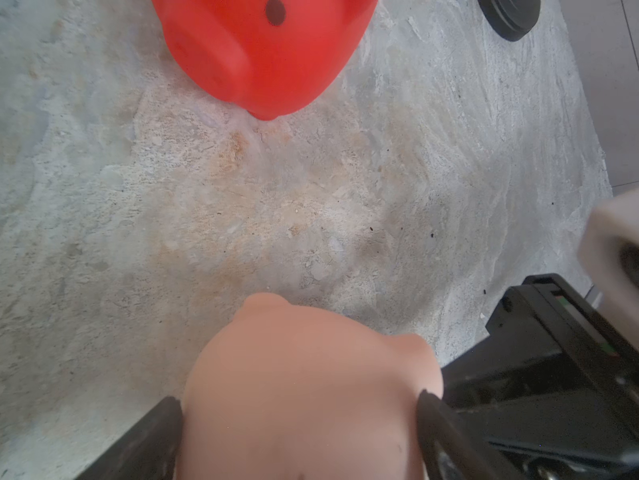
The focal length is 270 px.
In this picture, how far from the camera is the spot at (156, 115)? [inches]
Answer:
Approximately 6 in
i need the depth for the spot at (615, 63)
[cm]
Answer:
Approximately 45 cm
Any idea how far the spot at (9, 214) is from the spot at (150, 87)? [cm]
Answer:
Approximately 9 cm
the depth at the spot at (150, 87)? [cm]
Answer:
Approximately 14 cm
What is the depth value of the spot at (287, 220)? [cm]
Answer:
Approximately 18 cm
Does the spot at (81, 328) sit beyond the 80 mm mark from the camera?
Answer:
Yes
